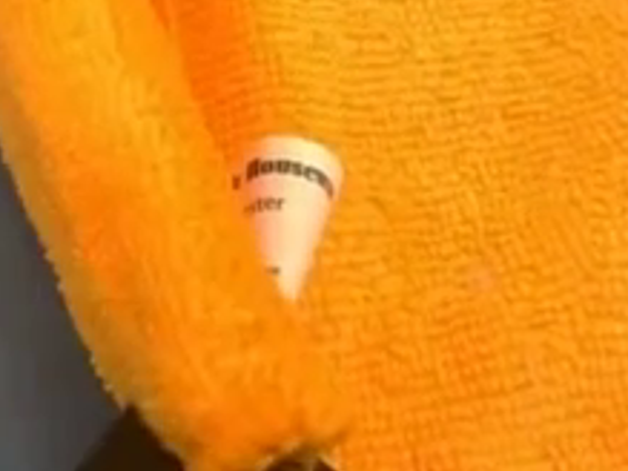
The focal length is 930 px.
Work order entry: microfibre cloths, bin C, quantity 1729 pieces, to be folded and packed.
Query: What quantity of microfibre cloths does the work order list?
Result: The work order lists 1729 pieces.
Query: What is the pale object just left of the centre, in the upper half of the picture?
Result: A label with black print
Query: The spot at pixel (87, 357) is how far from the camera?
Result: approximately 105 mm
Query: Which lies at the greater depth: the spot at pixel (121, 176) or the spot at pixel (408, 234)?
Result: the spot at pixel (408, 234)
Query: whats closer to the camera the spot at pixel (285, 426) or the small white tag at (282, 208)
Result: the spot at pixel (285, 426)
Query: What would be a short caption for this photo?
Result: Printed label on fuzzy orange fabric
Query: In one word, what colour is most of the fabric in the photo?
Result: Orange
